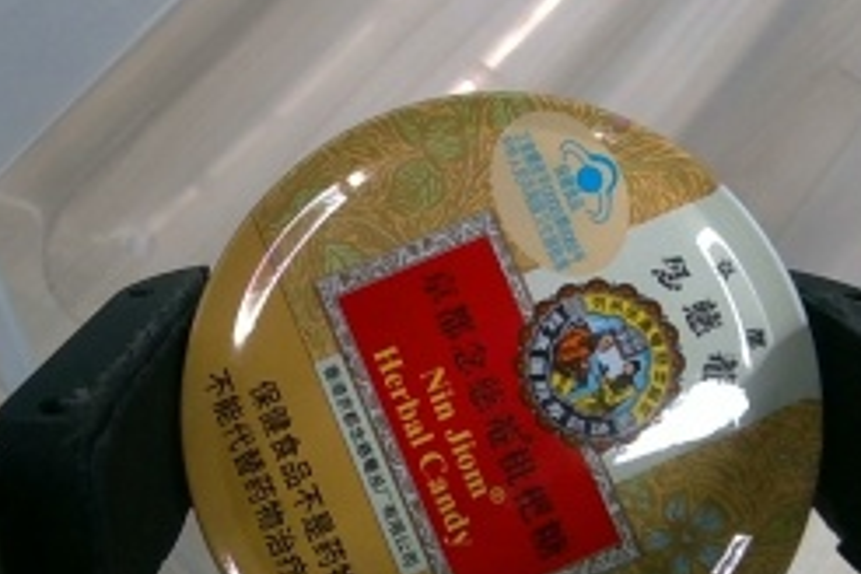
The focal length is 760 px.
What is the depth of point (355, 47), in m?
0.247
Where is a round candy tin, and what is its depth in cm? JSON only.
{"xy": [505, 414], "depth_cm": 7.7}
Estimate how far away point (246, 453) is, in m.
0.078
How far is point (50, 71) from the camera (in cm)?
24.6
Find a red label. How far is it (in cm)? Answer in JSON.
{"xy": [505, 481], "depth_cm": 7.7}
